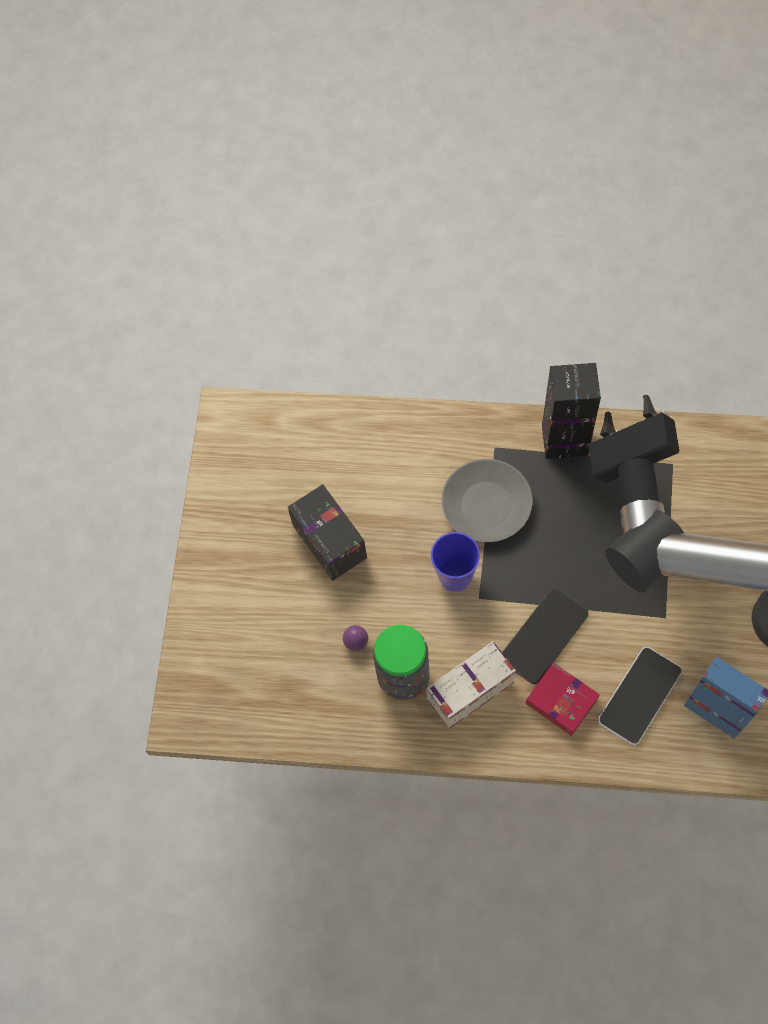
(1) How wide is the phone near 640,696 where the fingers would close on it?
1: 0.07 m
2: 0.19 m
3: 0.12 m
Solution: 1
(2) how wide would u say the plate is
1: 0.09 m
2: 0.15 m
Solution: 2
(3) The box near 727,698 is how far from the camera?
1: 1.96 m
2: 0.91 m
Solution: 1
